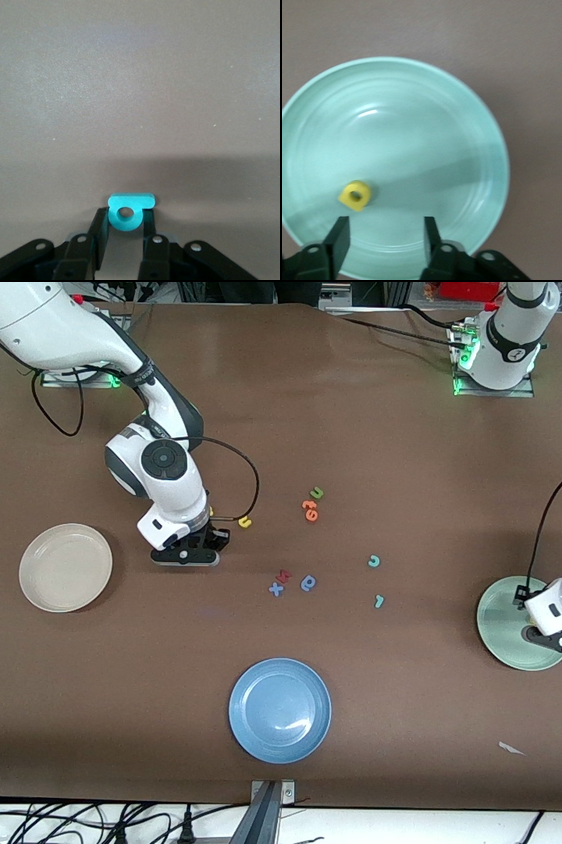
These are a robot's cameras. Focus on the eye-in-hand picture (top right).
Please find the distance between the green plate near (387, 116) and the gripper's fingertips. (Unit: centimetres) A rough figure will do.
9

